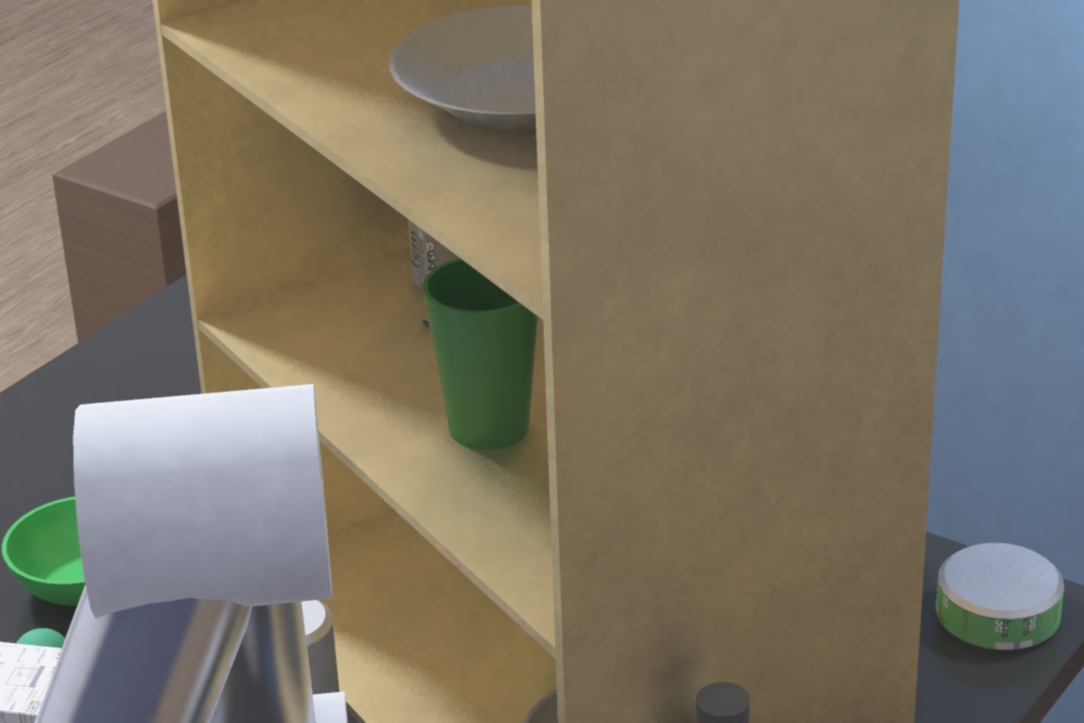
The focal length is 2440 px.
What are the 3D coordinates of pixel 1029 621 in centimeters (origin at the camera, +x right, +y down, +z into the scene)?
(32.8, 17.5, 163.9)

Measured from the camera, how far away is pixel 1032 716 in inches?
63.60

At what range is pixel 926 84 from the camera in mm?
1279

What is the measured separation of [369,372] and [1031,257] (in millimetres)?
611

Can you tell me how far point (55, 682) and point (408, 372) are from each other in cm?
40.4

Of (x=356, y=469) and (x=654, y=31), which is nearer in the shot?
(x=654, y=31)

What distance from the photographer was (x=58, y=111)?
4411 mm

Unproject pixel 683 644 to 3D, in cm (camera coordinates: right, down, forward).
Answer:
(7.9, 15.9, 136.4)

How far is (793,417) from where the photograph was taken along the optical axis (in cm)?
133.4

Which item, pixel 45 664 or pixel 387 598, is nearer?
pixel 45 664

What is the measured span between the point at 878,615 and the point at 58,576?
2.054 feet

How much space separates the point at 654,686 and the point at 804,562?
4.47 inches

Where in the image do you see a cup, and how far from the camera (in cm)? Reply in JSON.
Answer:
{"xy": [481, 355], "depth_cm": 144.1}

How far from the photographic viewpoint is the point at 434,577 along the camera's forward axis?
1.73m

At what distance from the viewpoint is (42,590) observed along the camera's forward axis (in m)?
1.70

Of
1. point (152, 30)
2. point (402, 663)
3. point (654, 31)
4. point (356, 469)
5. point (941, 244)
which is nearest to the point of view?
point (654, 31)

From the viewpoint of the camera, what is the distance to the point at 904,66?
4.146 ft

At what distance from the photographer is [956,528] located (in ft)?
6.83
